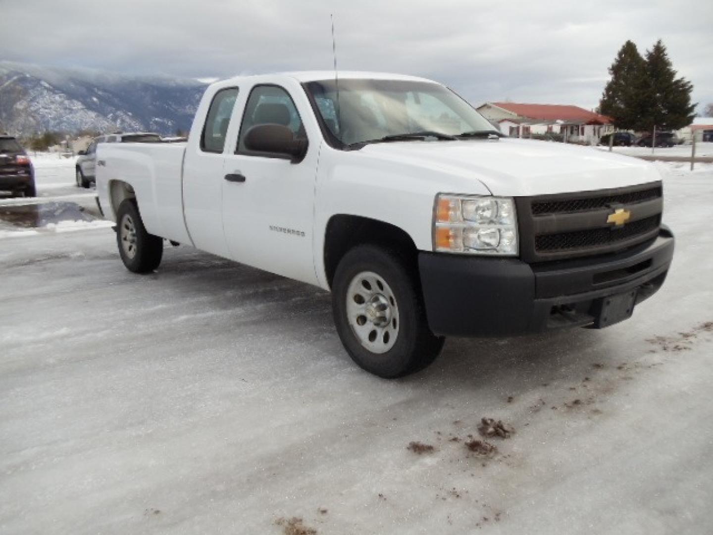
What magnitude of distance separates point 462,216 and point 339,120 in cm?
148

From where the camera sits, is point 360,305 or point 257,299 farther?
point 257,299

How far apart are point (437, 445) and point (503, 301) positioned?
0.81m

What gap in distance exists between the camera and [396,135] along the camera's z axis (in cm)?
455

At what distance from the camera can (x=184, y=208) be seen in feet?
19.1

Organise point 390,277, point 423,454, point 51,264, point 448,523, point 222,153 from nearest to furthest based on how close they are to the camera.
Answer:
1. point 448,523
2. point 423,454
3. point 390,277
4. point 222,153
5. point 51,264

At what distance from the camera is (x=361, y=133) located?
14.8ft

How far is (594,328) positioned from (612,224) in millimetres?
602

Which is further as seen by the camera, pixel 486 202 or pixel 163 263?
pixel 163 263

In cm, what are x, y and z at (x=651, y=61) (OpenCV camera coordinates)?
(2921, -2035, 6538)

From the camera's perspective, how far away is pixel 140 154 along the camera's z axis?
21.4ft

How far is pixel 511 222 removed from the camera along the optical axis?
11.3 feet

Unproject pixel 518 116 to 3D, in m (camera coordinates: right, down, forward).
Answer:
(17.59, -16.41, 71.69)

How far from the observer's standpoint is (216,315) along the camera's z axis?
218 inches

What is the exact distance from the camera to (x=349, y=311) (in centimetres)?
423

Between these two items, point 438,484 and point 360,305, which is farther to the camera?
point 360,305

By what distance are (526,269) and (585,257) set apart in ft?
1.57

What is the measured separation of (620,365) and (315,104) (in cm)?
269

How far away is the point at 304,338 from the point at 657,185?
8.72 feet

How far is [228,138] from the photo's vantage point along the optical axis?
17.5 ft

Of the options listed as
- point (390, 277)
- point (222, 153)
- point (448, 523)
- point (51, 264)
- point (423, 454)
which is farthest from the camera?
point (51, 264)

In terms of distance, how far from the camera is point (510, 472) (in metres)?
2.98

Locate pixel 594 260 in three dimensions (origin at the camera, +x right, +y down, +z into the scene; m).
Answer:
(1.34, -0.04, 3.70)
